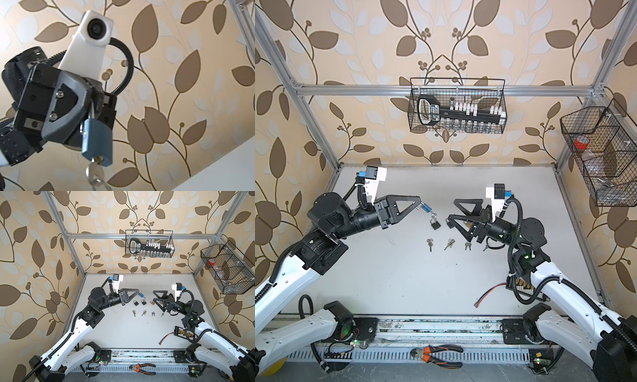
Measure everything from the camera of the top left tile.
To pick up the blue padlock near 97,140, how wide is it across?
2.2cm
